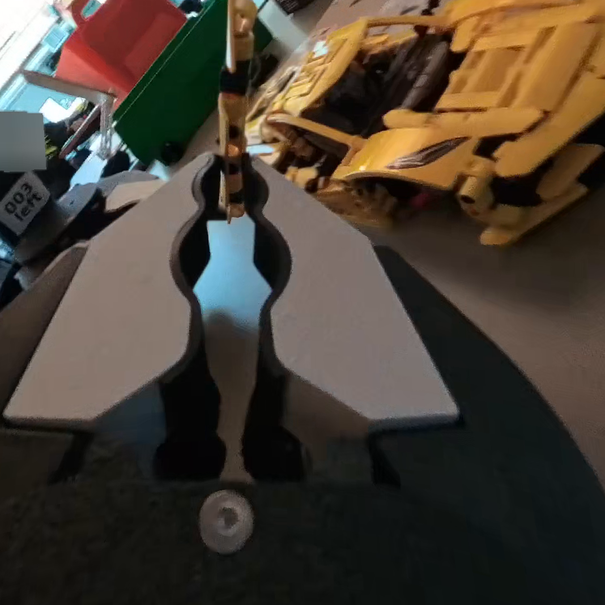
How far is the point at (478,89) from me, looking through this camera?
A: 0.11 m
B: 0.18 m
B: 0.18 m
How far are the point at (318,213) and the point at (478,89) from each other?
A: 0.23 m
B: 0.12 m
B: 0.12 m
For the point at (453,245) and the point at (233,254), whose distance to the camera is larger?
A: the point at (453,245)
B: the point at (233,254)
B: the point at (233,254)
